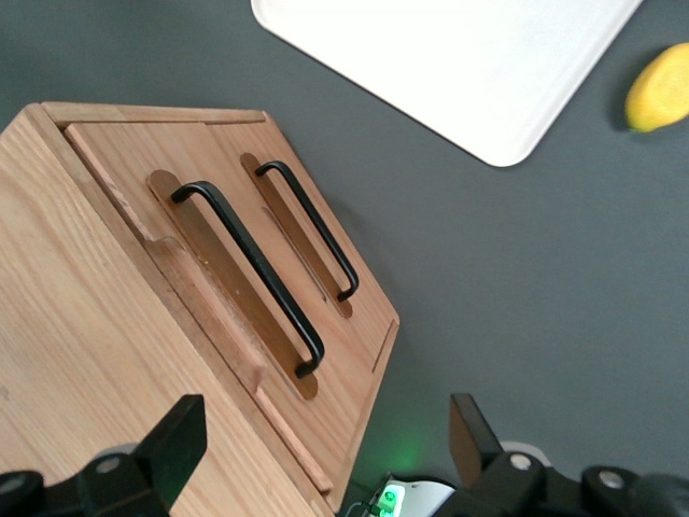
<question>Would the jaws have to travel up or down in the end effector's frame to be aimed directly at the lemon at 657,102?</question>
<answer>Up.</answer>
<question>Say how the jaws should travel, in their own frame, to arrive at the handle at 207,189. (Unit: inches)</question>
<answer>Left by 3.6 inches, up by 3.3 inches, forward by 5.8 inches.</answer>
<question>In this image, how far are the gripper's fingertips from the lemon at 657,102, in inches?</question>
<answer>About 17.4 inches.</answer>
